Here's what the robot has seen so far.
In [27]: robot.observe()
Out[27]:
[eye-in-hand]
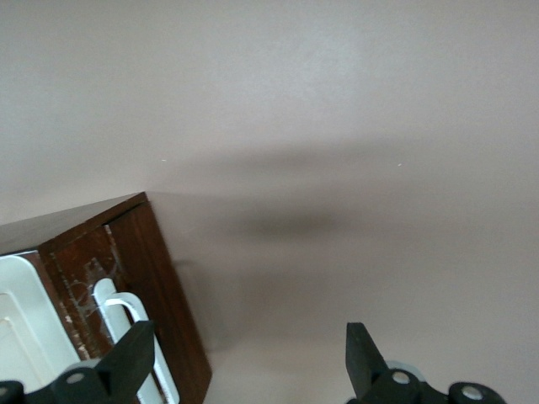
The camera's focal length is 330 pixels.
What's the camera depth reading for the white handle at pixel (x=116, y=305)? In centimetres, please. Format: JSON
{"answer_cm": 36.2}
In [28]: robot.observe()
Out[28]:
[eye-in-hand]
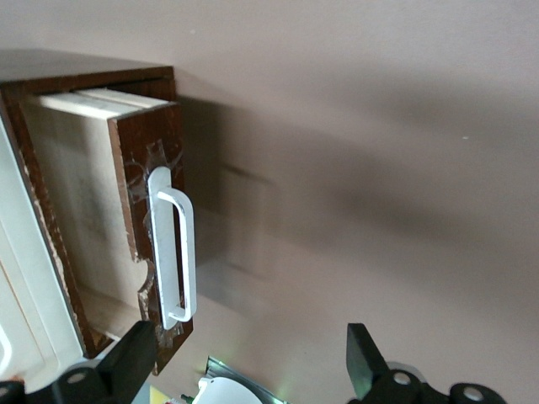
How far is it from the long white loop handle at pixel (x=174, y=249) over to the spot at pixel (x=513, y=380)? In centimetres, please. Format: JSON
{"answer_cm": 45.8}
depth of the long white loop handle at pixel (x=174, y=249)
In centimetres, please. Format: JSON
{"answer_cm": 36.8}
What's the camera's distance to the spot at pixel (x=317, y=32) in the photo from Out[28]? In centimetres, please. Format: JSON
{"answer_cm": 33.3}
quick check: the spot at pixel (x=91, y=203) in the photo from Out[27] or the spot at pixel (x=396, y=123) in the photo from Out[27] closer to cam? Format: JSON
{"answer": "spot at pixel (x=396, y=123) in the photo from Out[27]"}
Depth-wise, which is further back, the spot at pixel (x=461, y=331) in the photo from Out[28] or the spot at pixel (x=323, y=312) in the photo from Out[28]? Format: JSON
{"answer": "spot at pixel (x=323, y=312) in the photo from Out[28]"}
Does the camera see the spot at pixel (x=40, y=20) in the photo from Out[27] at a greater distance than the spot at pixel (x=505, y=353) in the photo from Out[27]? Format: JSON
{"answer": false}
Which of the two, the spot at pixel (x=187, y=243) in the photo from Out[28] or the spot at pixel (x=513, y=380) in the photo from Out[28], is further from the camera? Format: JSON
{"answer": "spot at pixel (x=513, y=380) in the photo from Out[28]"}
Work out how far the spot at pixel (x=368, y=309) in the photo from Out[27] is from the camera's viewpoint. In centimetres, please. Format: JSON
{"answer_cm": 51.7}
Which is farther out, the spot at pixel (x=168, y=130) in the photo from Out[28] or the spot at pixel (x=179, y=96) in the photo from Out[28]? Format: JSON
{"answer": "spot at pixel (x=179, y=96) in the photo from Out[28]"}
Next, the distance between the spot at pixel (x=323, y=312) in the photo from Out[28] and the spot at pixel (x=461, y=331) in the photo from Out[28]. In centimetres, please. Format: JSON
{"answer_cm": 18.7}
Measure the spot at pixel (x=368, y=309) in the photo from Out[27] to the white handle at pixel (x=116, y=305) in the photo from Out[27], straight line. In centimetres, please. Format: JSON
{"answer_cm": 36.5}
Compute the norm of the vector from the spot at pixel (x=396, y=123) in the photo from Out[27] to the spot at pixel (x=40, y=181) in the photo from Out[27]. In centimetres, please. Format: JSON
{"answer_cm": 53.0}
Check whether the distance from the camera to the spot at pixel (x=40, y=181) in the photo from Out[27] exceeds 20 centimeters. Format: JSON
{"answer": true}
